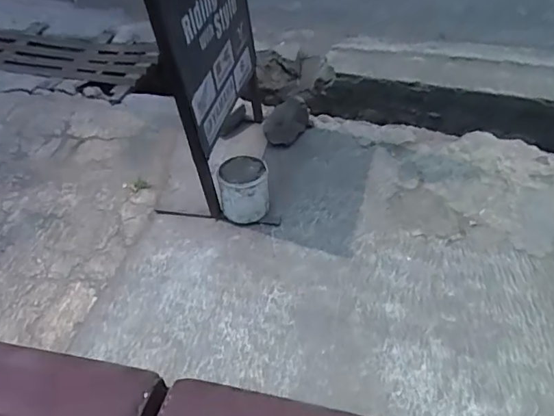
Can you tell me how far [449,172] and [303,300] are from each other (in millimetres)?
804

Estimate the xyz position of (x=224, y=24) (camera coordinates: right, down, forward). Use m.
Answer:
(-0.184, -0.650, 1.725)

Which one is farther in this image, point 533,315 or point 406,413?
point 533,315

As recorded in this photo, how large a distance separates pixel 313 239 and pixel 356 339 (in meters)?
0.39

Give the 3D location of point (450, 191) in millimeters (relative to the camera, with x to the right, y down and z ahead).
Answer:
(630, -63, 1858)

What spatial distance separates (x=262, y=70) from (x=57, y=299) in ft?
5.46

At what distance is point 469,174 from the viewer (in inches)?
75.41

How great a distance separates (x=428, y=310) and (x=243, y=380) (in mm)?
583

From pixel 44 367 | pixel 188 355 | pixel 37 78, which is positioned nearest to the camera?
pixel 44 367

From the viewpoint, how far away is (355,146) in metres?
2.04

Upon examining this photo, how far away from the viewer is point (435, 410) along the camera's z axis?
4.359 feet

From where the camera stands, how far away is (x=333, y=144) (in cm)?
205.7

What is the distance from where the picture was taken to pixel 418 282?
1.59m

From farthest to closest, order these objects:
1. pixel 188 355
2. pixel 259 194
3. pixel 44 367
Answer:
pixel 259 194
pixel 188 355
pixel 44 367

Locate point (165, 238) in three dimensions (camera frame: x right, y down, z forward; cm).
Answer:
(-39.5, 10.8, 174.1)

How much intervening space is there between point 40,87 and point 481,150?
1.94 m

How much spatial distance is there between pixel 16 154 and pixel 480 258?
1.81 metres

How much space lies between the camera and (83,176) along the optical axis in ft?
6.47

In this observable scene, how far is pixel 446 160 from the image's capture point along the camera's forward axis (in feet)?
6.50

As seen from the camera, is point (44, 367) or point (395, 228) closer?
point (44, 367)

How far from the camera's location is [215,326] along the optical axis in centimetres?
150.1

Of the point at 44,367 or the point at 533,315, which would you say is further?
the point at 533,315

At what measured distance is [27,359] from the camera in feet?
4.20
